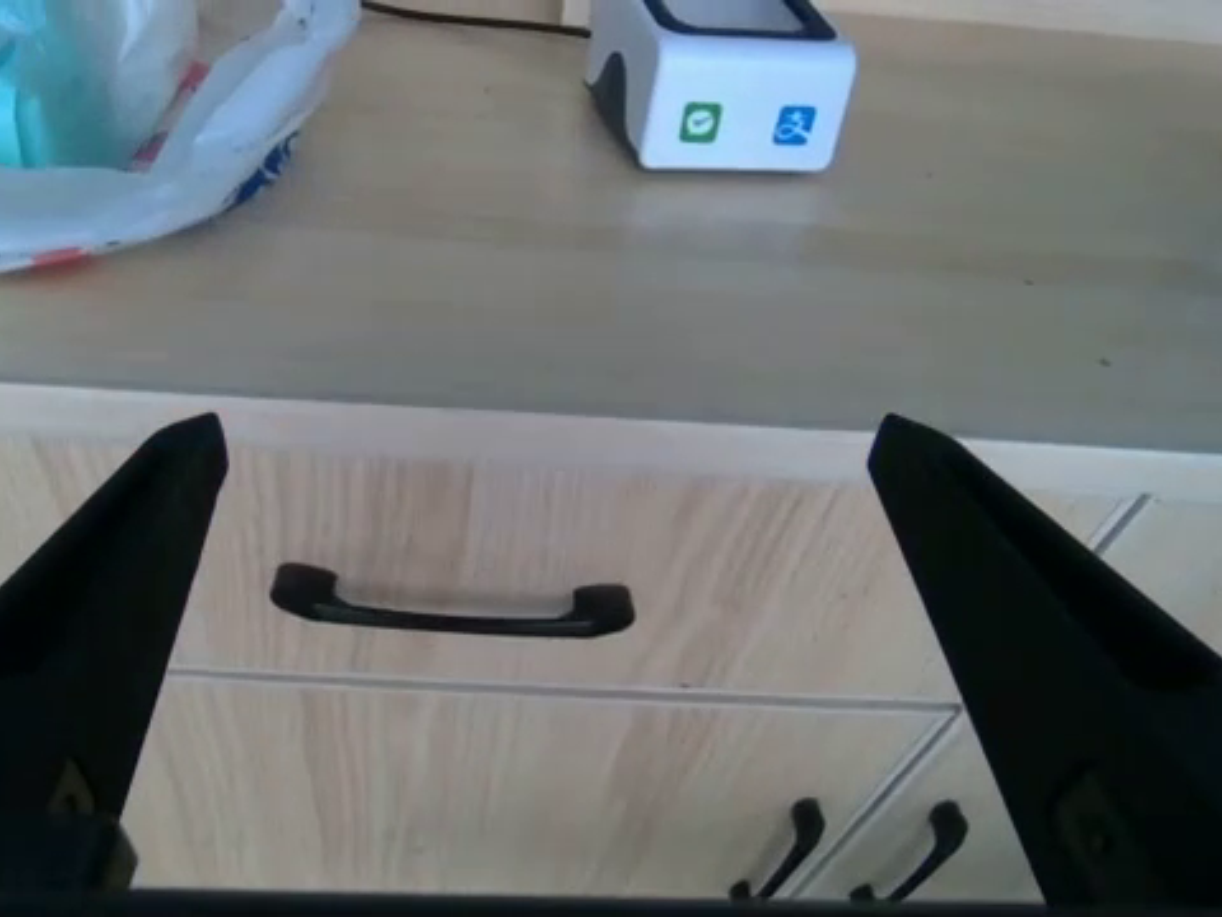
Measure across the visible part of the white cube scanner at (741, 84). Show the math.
Physical size: about 12.3 cm
Edge pixels: (589, 82), (851, 87)
Size in the image = sqrt((851 - 589)^2 + (87 - 82)^2) = 262 px
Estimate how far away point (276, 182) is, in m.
0.34
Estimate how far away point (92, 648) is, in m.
0.09
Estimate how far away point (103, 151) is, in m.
0.30
